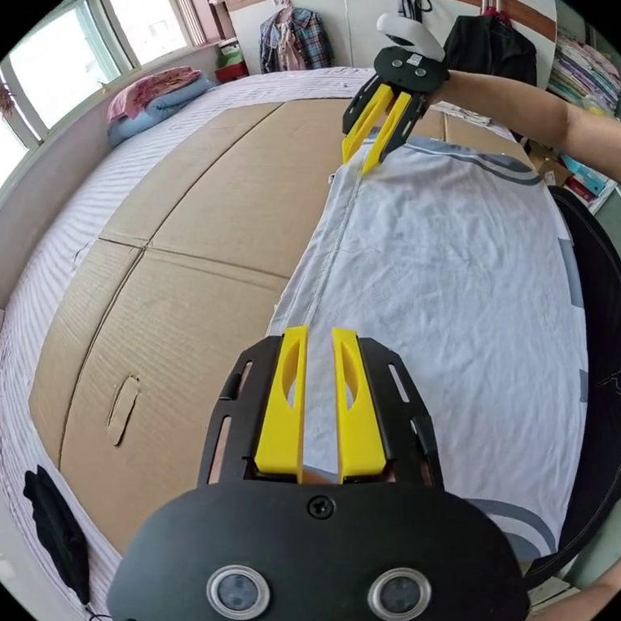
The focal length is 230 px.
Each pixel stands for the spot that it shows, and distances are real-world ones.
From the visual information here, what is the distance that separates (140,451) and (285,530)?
314mm

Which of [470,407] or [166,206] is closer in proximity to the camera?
[470,407]

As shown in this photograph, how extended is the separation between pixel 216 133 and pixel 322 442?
82.4cm

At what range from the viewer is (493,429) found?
0.17 meters

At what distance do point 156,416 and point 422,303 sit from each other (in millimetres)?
354

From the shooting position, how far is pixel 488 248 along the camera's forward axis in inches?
10.19

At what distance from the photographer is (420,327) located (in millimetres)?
228

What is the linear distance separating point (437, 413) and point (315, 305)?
17.1 cm

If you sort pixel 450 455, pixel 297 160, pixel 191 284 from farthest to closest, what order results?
pixel 297 160
pixel 191 284
pixel 450 455

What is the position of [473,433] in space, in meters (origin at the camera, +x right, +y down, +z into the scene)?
(0.164, 0.119, 0.173)

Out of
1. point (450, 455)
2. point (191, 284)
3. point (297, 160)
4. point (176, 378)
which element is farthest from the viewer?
point (297, 160)

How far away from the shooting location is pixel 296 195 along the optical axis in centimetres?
35.4

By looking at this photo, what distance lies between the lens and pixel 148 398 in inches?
9.78

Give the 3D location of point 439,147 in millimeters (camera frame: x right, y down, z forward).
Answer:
(256, -334, 356)

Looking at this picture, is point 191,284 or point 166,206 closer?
point 191,284

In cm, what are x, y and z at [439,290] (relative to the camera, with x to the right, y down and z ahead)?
(14.9, -2.5, 24.2)

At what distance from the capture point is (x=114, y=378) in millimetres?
269

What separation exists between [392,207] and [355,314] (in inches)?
6.85

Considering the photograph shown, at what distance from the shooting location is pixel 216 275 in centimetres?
30.9

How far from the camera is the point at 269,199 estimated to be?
0.36m

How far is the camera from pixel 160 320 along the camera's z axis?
11.65 inches

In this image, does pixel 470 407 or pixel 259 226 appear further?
pixel 259 226

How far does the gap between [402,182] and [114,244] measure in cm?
60.5
